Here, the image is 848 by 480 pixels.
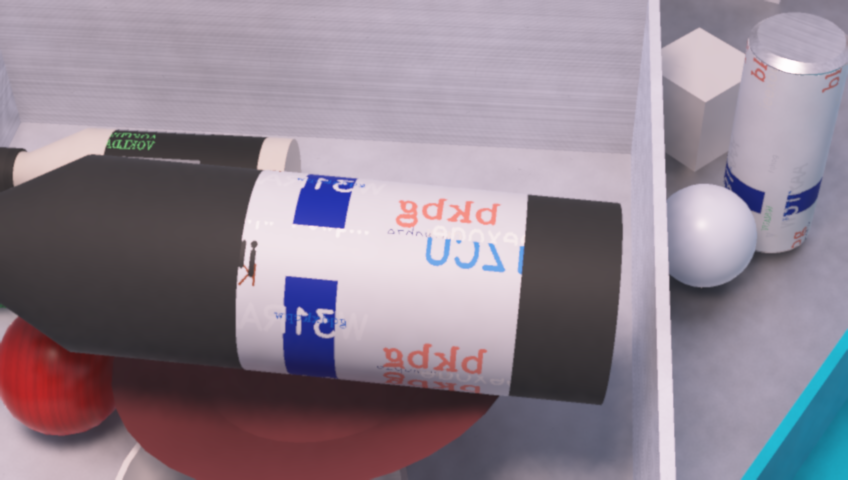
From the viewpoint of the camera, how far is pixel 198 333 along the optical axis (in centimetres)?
57.3

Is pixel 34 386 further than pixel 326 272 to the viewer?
Yes

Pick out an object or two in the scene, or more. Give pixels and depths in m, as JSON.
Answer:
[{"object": "can", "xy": [786, 123], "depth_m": 0.719}]

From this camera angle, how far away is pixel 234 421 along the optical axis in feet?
2.093

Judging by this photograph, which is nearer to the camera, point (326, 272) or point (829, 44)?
point (326, 272)

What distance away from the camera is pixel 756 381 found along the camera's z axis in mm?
720

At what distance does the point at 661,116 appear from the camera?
690mm

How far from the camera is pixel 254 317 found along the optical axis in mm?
566

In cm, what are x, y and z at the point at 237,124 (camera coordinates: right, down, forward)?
(-11.7, -7.3, 86.6)

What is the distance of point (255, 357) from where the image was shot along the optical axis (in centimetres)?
58.1

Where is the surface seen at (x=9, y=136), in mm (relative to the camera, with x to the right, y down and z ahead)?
(-261, -65, 866)

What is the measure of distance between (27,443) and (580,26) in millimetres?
379

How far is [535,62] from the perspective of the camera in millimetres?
810

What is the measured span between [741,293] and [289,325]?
0.306m

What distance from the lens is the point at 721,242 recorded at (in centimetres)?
73.1

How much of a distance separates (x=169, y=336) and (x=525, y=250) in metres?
0.153

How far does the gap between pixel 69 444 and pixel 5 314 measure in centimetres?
10.5

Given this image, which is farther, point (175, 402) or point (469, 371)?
point (175, 402)
